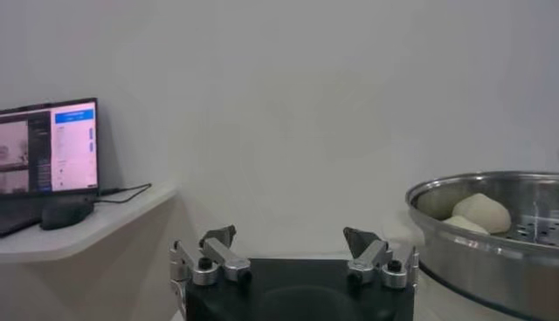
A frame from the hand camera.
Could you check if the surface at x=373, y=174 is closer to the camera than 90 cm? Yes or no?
yes
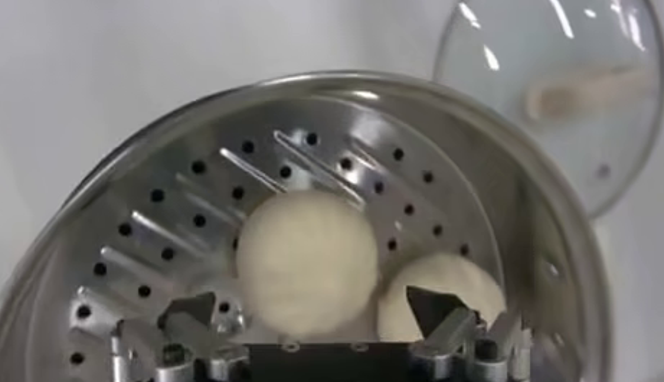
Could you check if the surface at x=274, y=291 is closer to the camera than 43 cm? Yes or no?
yes
